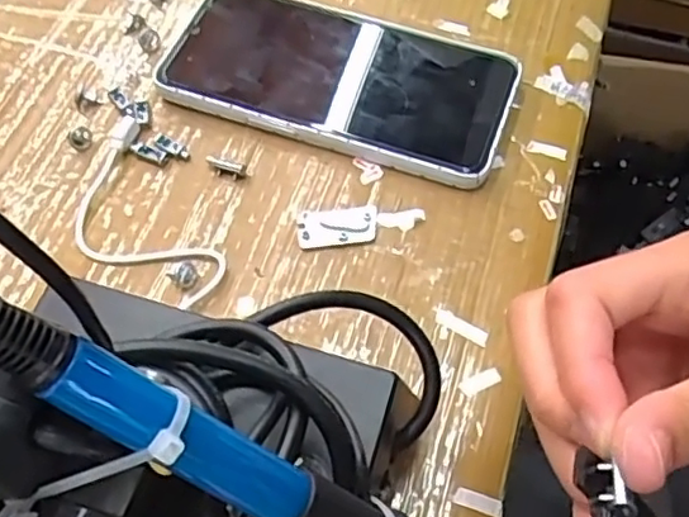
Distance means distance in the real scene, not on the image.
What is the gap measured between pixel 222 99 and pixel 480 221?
0.435 feet

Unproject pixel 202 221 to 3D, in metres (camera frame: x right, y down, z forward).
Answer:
(-0.063, -0.016, 0.322)

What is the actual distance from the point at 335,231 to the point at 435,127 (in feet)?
0.228

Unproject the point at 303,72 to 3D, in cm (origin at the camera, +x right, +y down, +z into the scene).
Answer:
(-2.0, -8.9, 34.9)

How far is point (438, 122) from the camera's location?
1.103 ft

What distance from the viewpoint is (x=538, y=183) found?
1.083 feet

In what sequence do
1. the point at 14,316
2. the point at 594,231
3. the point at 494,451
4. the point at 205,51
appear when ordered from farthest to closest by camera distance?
1. the point at 594,231
2. the point at 205,51
3. the point at 494,451
4. the point at 14,316

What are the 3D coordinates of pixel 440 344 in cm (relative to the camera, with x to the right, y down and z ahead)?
(3.9, 3.5, 29.5)

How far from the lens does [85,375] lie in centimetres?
14.0

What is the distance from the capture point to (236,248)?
31.6cm

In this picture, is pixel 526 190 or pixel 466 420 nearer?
pixel 466 420

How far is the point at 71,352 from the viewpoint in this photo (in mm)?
138

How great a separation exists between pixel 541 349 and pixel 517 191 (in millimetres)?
149

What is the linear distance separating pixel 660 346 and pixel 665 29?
835 mm

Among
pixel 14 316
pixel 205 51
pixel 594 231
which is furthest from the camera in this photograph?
pixel 594 231

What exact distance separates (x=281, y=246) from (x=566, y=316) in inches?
6.12

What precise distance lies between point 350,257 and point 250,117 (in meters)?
0.086

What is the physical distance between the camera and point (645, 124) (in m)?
0.948

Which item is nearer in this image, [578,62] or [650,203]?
[578,62]

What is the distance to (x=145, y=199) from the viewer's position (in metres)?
0.331

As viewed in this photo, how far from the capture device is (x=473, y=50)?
35.6cm

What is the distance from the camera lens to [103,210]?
329 millimetres

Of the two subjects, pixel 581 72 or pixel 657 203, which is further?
pixel 657 203
